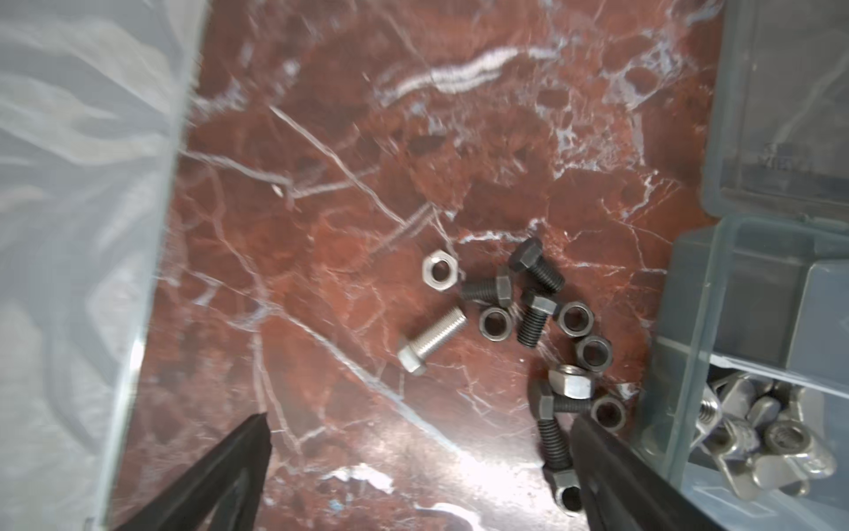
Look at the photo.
Q1. Would you say my fingertips are to the right of the black screw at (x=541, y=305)?
A1. no

Q2. Seen in this image, does the gripper lie right or left of the silver nut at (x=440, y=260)?
A2. left

Q3. Quick check: if the gripper pushes 5 centimetres straight ahead, do the fingertips stop short of the black screw?
A3. yes

